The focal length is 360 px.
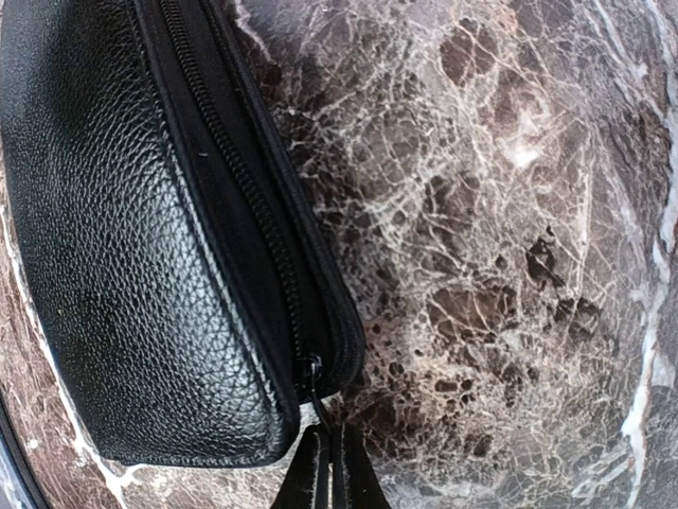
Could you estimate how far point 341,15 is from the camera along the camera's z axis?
0.087 m

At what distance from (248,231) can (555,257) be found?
72mm

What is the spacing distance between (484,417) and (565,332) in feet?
0.101

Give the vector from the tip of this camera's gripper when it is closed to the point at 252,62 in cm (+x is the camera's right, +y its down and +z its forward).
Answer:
(-2.3, -10.9, 0.1)

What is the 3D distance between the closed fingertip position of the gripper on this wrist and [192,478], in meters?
0.068

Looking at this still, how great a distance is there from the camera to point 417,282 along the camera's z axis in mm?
88

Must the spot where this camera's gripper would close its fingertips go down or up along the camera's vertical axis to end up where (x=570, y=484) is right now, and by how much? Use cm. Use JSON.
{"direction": "down", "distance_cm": 1.7}

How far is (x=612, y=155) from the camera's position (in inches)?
2.76

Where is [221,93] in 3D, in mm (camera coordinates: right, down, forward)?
(-26, -39, 80)

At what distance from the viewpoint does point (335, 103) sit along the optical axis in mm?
89

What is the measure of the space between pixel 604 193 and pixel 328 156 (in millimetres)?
72

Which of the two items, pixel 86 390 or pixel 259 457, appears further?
pixel 86 390

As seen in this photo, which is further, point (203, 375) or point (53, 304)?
point (53, 304)

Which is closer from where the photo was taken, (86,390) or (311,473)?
(311,473)

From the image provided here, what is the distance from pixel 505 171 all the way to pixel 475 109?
0.017 meters

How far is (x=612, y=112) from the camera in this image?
0.069 metres

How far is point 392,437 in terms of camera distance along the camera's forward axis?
3.64 inches

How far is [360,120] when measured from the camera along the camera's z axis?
0.289 ft

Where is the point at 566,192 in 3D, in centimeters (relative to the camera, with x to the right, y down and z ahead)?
(5.8, -1.5, 7.5)

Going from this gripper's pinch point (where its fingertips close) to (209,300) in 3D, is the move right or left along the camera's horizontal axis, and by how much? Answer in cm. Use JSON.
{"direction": "left", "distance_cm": 2.3}

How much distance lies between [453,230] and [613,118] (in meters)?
0.054

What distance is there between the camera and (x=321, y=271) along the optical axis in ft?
0.280

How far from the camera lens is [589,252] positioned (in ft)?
0.244

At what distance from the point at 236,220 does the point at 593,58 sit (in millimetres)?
99

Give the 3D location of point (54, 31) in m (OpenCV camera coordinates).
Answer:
(-0.086, -0.070, 0.076)
